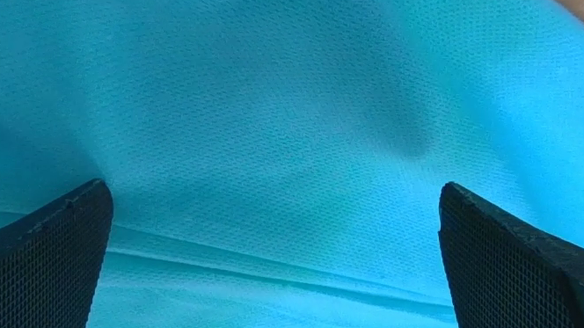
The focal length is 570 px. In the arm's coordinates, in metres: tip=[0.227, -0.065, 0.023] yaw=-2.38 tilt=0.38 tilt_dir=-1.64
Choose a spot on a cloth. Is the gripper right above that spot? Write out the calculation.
Cloth: pixel (234, 62)
Going straight down, the gripper lands at: (258, 157)
Error right in the image ≈ -0.006 m
Error up in the image ≈ 0.032 m
Image right, in the arm's axes = (cos(yaw), sin(yaw)) = (cos(-2.38), sin(-2.38)) = (-0.724, -0.690)
Image up, in the arm's axes = (-sin(yaw), cos(yaw)) = (0.690, -0.724)
Move = error right × image right + error up × image up = -0.006 × (-0.724, -0.690) + 0.032 × (0.690, -0.724) = (0.026, -0.019) m
Target = tip + move = (0.227, -0.065) + (0.026, -0.019) = (0.253, -0.084) m
Length of the move = √(0.026² + (-0.019)²) = 0.032 m
Lined up (within 0.02 m)? 0.032 ≥ 0.02, so no
